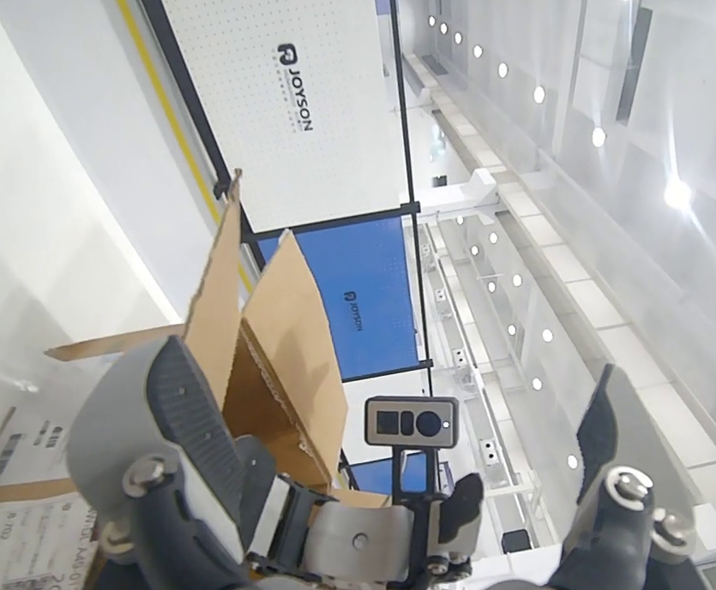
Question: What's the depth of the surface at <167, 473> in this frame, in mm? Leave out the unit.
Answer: 73

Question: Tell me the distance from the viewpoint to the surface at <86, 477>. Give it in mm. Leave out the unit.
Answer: 74

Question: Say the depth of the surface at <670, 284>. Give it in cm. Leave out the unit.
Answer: 489.0

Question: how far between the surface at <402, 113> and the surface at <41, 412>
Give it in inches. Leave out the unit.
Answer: 90.9

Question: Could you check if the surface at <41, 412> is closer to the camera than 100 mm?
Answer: no

